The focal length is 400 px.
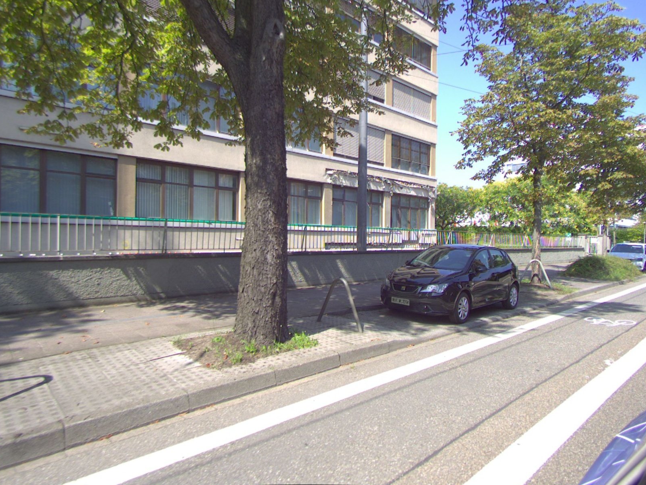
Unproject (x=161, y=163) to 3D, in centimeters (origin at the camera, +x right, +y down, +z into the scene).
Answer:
(-718, -338, 1749)

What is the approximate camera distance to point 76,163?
15484 millimetres

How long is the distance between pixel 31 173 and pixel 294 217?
41.7 feet

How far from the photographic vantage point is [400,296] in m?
7.54

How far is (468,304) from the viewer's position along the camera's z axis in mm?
7749

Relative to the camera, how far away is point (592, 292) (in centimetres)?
1245

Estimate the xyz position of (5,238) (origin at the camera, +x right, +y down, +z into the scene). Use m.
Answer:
(-11.07, -0.14, 13.59)

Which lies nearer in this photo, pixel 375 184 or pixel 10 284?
pixel 10 284

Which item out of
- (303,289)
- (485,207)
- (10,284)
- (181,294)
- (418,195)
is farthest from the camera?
(485,207)

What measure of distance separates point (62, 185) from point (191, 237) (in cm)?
974

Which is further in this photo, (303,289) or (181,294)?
(303,289)

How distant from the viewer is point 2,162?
13837 millimetres

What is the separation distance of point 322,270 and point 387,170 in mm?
17986

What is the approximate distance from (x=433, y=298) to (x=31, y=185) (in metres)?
15.0

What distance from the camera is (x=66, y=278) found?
23.6 ft

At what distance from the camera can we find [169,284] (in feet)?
28.0

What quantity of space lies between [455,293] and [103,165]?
14.9m

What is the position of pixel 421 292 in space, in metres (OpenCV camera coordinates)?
(1.83, 0.89, 7.54)

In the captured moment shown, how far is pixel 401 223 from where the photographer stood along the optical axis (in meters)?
29.6

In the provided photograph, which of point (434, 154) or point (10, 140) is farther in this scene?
point (434, 154)

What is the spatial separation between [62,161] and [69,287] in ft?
33.9

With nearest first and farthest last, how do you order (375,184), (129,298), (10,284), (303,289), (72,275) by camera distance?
(10,284)
(72,275)
(129,298)
(303,289)
(375,184)

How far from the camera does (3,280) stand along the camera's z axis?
656cm
